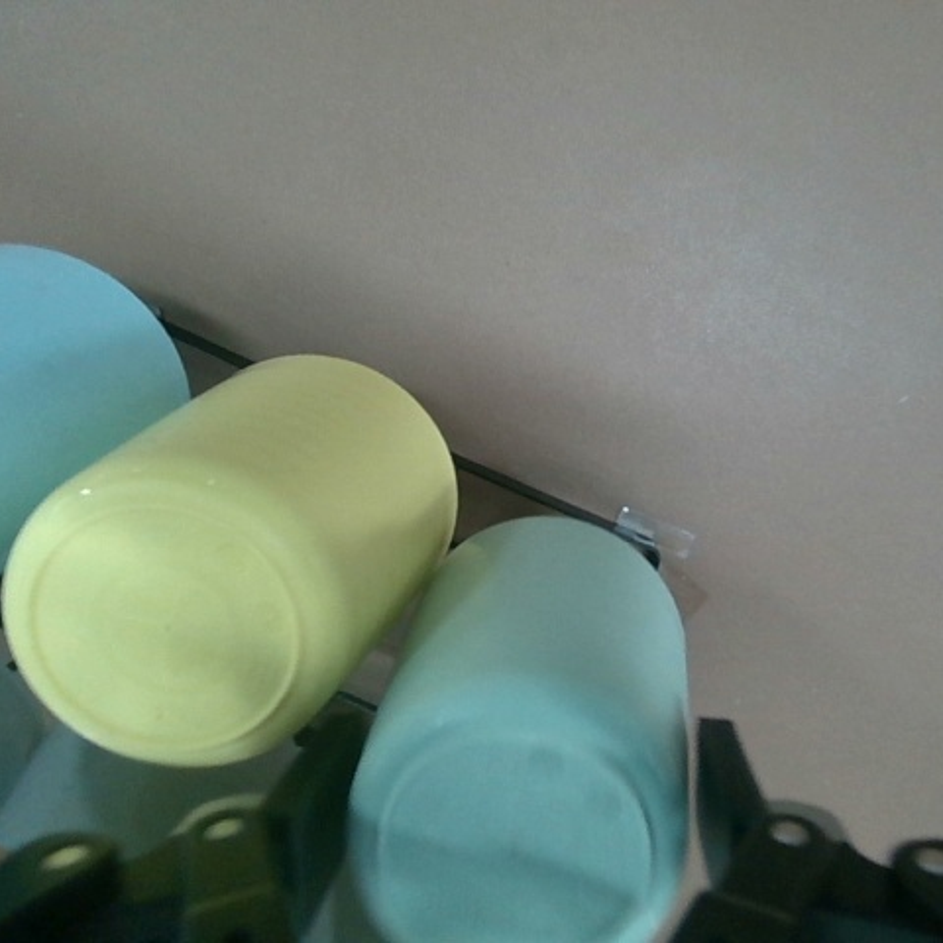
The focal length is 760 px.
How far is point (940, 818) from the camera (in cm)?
31.6
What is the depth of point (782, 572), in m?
0.295
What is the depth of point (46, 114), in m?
0.260
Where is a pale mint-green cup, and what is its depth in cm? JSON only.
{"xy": [525, 755], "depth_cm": 11.5}
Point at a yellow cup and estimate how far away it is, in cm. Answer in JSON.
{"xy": [230, 560], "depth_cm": 12.5}
